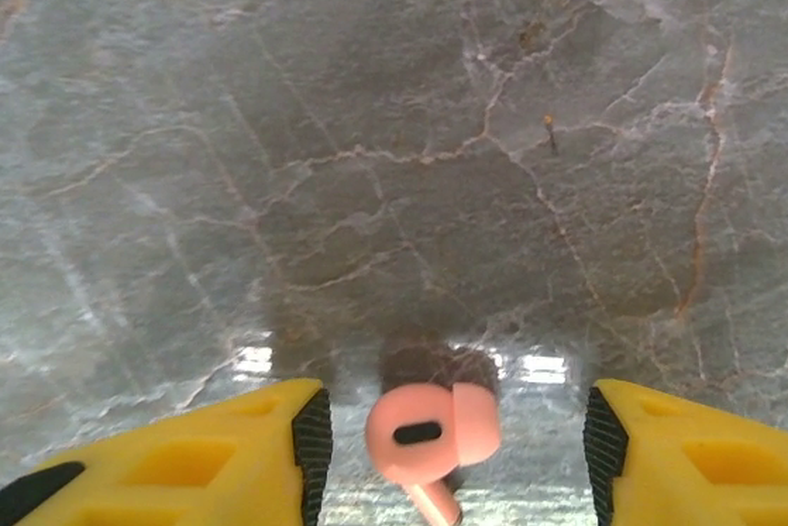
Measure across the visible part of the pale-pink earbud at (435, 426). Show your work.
Real size: about 1.9 cm
Edges: (403, 488), (458, 384)
Size in the image = sqrt((458 - 403)^2 + (488 - 384)^2) = 118 px
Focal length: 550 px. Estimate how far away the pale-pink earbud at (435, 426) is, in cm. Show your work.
Depth = focal length * real size / size in the image = 550 * 1.9 / 118 = 8.9 cm
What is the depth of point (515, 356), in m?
0.093
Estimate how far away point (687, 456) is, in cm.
6.9
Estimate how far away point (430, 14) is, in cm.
7.7
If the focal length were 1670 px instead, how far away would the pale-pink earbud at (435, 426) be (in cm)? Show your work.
Depth = focal length * real size / size in the image = 1670 * 1.9 / 118 = 26.9 cm
